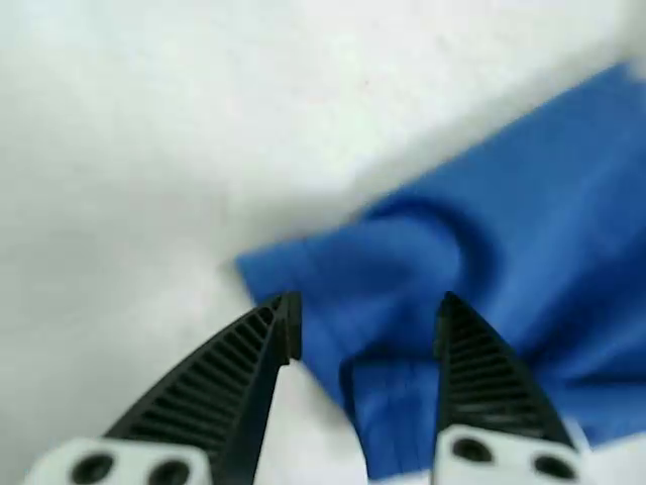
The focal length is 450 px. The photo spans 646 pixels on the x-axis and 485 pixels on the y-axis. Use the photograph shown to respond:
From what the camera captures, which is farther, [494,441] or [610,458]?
[610,458]

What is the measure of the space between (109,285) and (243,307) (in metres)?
0.045

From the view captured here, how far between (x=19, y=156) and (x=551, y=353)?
188mm

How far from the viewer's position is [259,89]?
0.434ft

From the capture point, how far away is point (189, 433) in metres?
0.081

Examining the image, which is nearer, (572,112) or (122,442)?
(122,442)

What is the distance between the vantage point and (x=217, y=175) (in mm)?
141

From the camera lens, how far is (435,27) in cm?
12.8

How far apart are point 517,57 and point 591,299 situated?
0.284 feet

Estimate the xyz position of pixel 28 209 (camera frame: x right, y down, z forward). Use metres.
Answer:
(-0.092, -0.011, 0.143)

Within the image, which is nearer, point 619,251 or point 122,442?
point 122,442

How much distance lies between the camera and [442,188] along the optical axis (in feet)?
0.466

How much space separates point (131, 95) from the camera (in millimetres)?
131

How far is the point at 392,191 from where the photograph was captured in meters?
0.146

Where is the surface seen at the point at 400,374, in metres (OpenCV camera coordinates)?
(0.029, 0.048, 0.167)

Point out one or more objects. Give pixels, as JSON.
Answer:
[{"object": "blue shirt", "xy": [403, 273]}]

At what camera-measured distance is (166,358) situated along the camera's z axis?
0.168 metres
